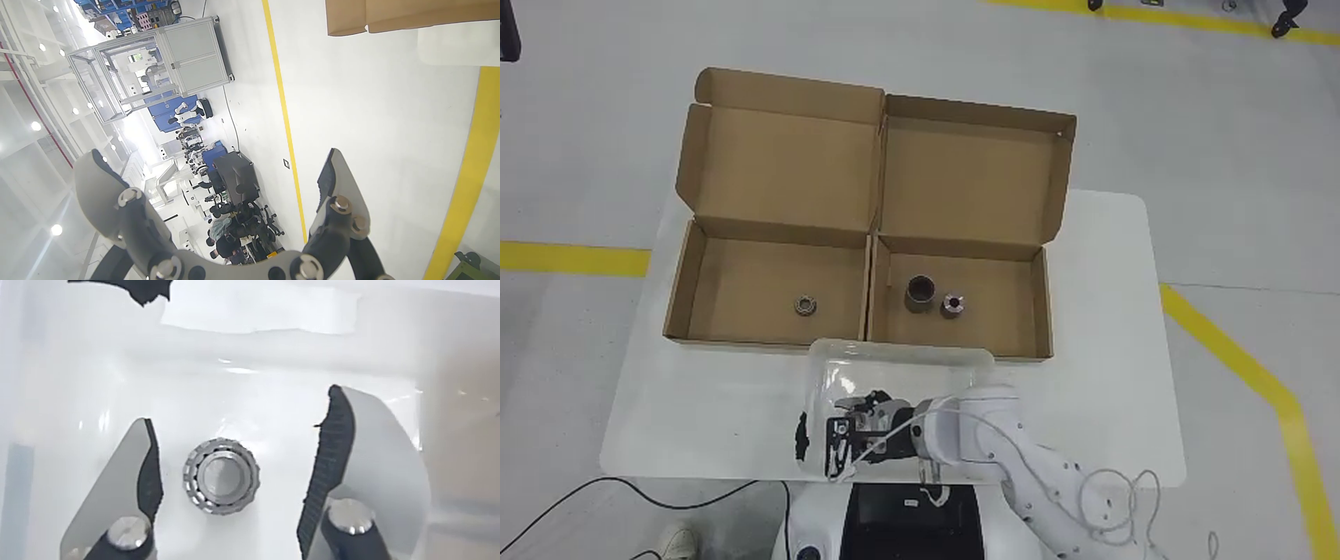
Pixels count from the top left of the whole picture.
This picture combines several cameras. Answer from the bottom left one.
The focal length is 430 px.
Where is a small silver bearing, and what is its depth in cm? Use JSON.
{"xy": [220, 477], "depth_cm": 20.8}
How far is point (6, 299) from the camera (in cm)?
12.6
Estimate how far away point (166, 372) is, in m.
0.221
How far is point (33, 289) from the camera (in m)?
0.132
